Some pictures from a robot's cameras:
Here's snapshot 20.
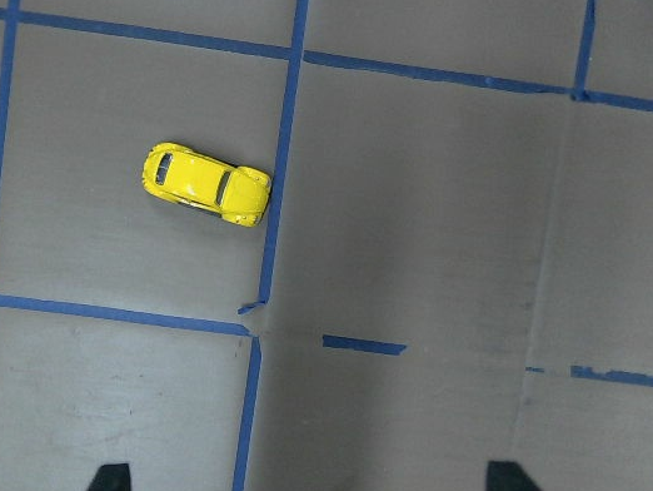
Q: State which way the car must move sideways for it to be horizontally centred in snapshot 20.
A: right
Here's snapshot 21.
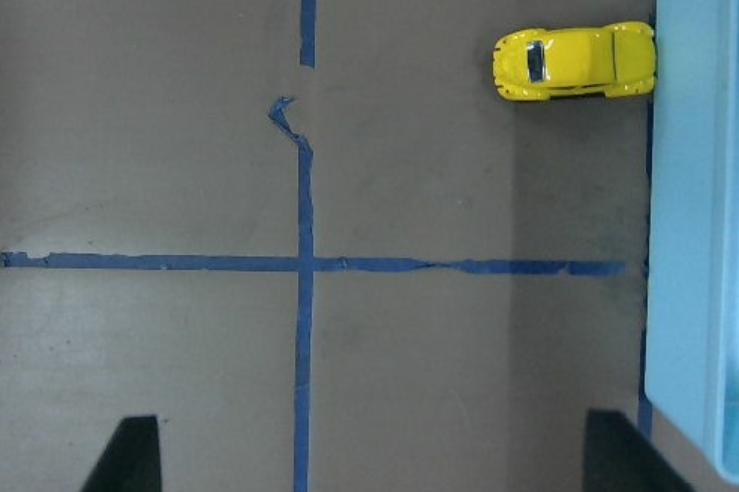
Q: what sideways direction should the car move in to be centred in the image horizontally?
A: left
